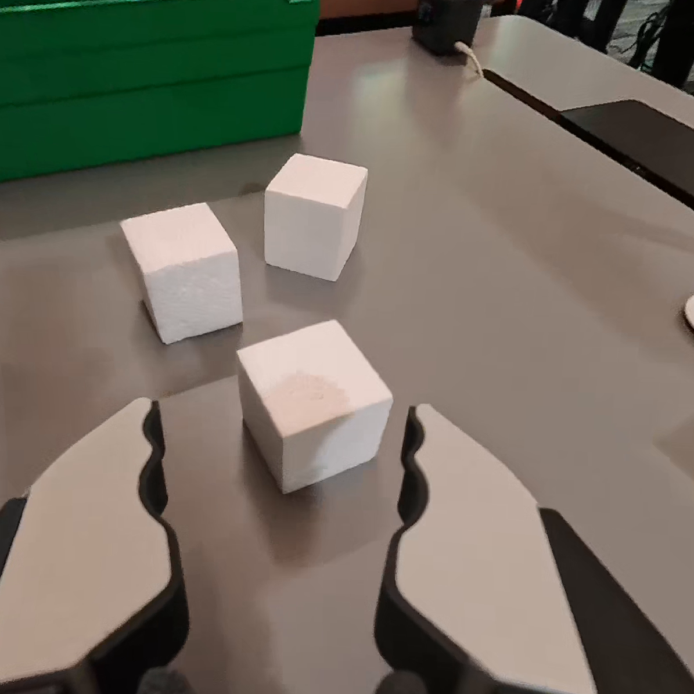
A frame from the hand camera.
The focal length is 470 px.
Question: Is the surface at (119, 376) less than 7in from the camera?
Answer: no

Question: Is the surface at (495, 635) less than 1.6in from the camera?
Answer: no

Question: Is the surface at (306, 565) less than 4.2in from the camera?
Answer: no

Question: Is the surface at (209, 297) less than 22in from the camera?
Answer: yes

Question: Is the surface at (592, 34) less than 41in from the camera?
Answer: no

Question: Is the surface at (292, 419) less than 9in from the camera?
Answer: yes

